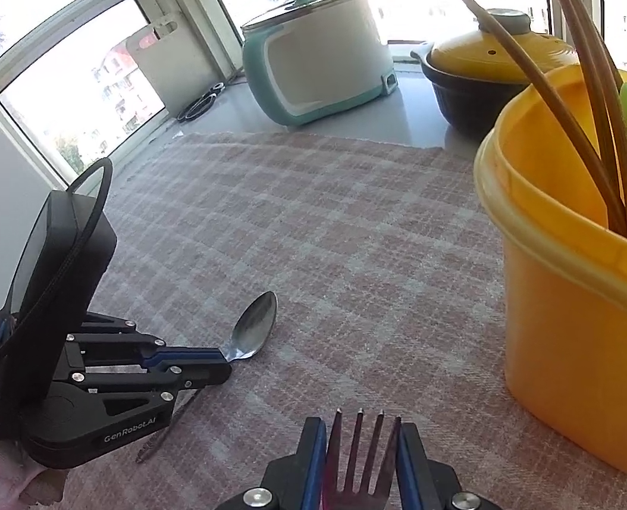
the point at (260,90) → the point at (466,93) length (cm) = 22
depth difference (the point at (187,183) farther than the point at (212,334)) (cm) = 20
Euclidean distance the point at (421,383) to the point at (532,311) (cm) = 11
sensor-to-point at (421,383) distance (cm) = 19
